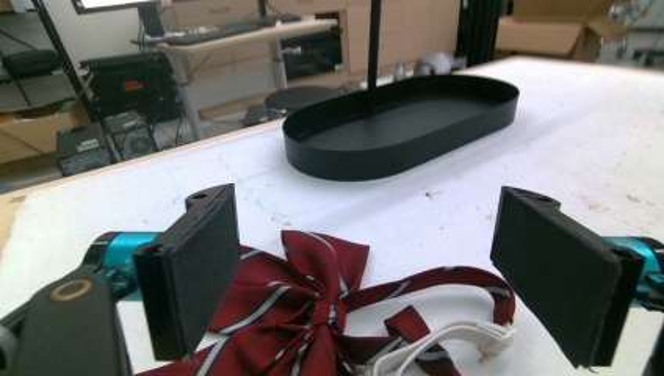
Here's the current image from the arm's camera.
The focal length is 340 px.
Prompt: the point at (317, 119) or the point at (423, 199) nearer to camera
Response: the point at (423, 199)

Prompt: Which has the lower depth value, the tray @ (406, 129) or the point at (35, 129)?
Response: the tray @ (406, 129)

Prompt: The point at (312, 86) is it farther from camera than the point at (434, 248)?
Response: yes

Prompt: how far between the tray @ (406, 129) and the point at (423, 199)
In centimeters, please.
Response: 15.4 centimeters

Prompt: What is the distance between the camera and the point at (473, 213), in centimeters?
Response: 25.1 centimeters

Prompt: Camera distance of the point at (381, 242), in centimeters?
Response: 23.3 centimeters

